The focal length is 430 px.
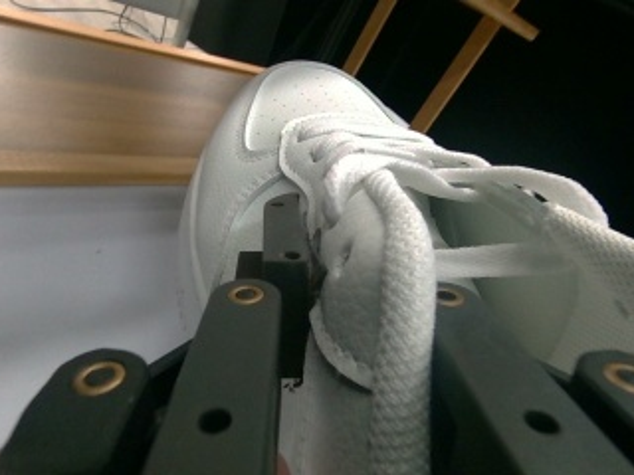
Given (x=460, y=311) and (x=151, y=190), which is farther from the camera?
(x=151, y=190)

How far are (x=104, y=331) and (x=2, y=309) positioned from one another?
0.041m

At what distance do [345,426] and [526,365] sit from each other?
3.2cm

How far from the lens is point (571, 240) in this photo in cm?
9.4

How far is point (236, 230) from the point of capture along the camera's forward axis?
14.5cm

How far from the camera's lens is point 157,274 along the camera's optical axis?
8.90 inches

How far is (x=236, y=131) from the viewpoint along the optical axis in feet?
0.555

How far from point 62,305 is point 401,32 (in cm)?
165.4

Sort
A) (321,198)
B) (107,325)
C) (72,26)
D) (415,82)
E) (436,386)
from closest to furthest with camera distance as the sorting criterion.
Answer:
(436,386), (321,198), (107,325), (72,26), (415,82)

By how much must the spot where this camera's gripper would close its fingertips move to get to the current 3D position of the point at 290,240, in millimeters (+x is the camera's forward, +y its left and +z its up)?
(-12, 5, -5)

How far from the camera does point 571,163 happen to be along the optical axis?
3.851 feet

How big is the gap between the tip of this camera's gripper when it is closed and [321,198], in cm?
0.6

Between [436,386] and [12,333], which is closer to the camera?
[436,386]

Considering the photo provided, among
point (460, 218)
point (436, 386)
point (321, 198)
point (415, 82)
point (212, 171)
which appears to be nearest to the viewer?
point (436, 386)

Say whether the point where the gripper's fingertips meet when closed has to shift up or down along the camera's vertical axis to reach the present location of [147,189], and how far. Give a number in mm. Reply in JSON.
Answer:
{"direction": "up", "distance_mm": 27}

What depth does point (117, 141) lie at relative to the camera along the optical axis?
0.290 meters

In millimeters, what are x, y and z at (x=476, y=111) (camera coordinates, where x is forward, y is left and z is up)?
(1322, -479, 380)

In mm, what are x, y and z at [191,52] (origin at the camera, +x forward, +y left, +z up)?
(476, 142, 209)

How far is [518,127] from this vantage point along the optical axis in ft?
4.102

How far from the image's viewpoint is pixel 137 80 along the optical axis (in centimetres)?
37.1

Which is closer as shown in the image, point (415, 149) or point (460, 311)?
point (460, 311)

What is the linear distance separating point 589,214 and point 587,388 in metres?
0.056

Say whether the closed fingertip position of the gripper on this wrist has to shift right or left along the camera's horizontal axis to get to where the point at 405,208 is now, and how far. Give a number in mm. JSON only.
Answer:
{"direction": "right", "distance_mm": 20}

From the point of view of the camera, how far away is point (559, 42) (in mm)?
1169

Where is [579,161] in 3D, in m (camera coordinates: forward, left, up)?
(1.160, -0.686, 0.200)

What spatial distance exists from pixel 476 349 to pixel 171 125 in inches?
12.82

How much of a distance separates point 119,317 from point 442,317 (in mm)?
168
